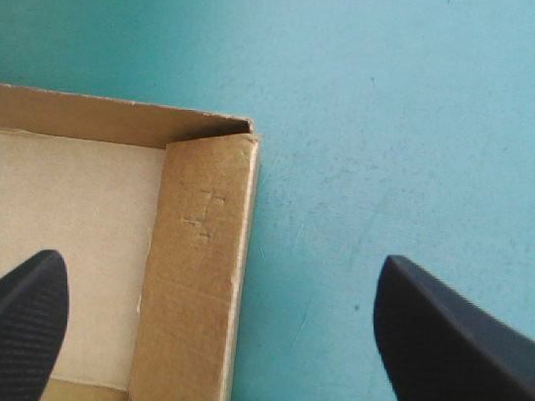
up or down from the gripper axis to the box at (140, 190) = down
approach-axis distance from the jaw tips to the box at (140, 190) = 9.2 inches
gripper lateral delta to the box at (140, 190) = 2.4 inches left
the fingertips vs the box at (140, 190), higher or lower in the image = lower
